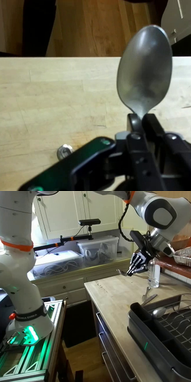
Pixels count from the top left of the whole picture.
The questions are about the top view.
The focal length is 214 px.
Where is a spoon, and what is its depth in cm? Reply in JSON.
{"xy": [144, 67], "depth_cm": 17.0}
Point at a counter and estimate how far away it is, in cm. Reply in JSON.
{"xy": [36, 116], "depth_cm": 35.7}
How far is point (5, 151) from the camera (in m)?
0.33
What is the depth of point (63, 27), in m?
1.40
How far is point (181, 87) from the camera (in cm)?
47.7
